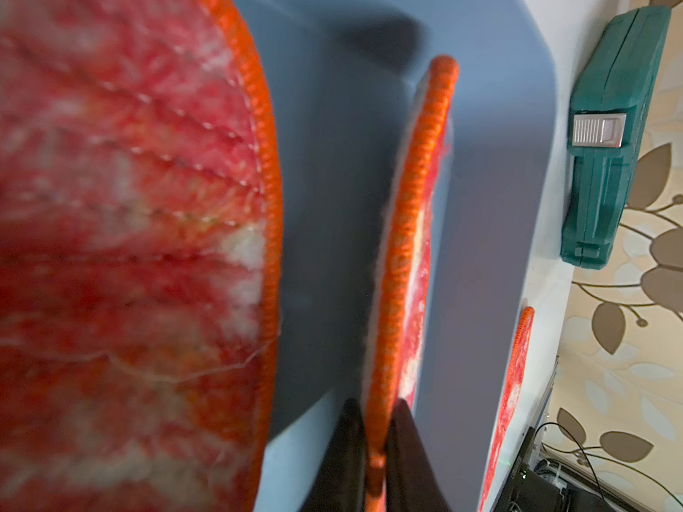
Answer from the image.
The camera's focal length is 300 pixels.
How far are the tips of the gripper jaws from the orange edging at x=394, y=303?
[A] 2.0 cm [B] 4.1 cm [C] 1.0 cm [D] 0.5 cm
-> [B]
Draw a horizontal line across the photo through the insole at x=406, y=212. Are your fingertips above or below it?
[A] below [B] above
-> [A]
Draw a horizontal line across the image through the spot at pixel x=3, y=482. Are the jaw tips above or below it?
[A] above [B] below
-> [A]
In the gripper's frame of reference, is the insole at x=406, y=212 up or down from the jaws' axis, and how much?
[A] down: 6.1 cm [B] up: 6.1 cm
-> [B]
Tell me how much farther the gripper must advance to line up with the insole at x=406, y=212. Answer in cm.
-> 0.9 cm
